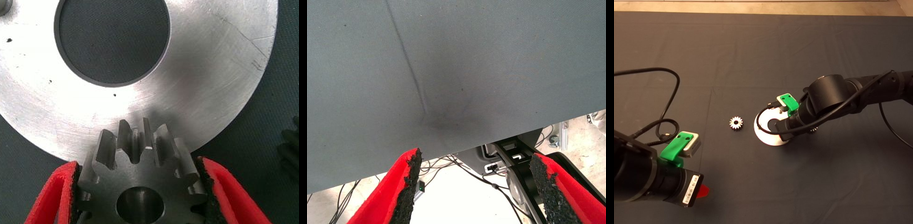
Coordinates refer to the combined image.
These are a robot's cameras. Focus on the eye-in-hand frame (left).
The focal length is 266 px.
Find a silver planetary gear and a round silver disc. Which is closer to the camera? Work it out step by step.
Silver planetary gear: at (138, 201), depth ≈ 9.0 cm
Round silver disc: at (215, 81), depth ≈ 11.6 cm
Depths: 9.0 < 11.6
Closer to the camera: silver planetary gear
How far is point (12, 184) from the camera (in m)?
0.15
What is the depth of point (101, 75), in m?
0.13
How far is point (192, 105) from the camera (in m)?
0.12
